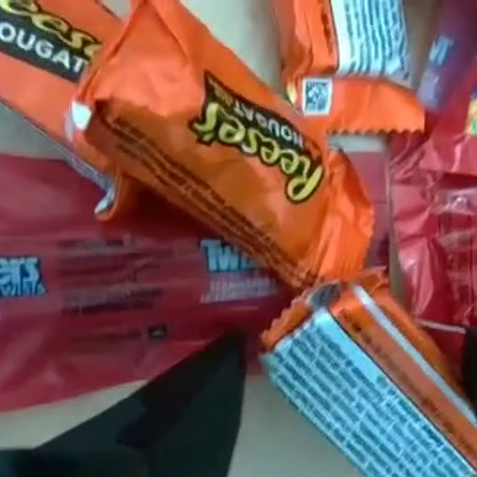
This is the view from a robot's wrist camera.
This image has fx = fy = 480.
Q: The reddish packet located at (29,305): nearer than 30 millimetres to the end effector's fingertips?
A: no
